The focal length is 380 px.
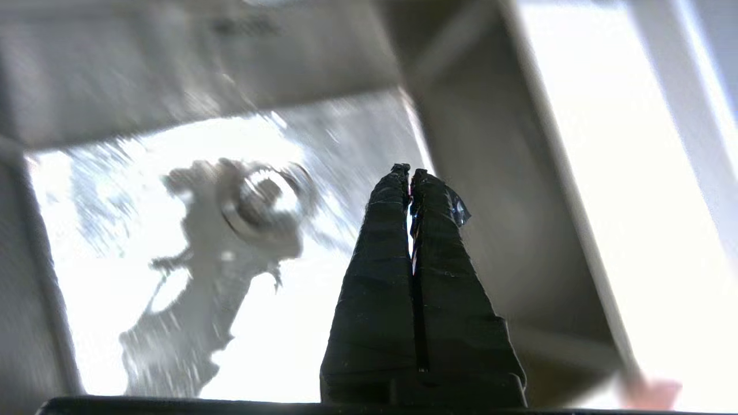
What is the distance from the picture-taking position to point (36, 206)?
37.5cm

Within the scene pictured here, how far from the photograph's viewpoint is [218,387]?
42.3 centimetres

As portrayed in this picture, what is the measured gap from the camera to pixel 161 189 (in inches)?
16.70

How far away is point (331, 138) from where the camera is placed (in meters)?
0.497

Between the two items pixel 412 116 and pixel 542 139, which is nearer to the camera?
pixel 542 139

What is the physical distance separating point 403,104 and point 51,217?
0.432m

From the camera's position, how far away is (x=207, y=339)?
1.396ft

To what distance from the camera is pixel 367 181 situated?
0.509 meters

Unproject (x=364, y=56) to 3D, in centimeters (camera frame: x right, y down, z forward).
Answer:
(-0.6, -17.2, 41.3)

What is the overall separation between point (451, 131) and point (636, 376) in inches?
12.46

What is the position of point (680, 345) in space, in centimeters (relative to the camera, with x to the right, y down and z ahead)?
(30.5, 13.0, 36.4)

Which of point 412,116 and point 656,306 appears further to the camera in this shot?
point 412,116

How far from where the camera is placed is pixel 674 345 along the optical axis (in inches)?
14.19

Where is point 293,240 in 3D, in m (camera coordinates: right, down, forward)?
(-0.095, 0.034, 0.471)

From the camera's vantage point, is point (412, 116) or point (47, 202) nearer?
point (47, 202)

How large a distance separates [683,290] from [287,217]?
43.8 cm

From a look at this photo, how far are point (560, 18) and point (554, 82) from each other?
0.242 feet

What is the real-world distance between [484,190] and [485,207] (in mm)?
21

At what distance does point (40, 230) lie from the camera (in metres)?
0.374

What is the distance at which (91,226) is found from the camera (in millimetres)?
396

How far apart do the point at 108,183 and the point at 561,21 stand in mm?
500
